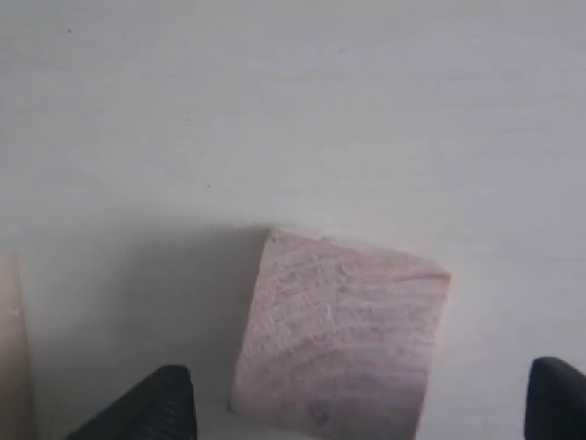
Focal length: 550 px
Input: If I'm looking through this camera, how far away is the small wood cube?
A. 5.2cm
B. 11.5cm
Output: B
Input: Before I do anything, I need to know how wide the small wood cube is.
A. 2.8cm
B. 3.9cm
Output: B
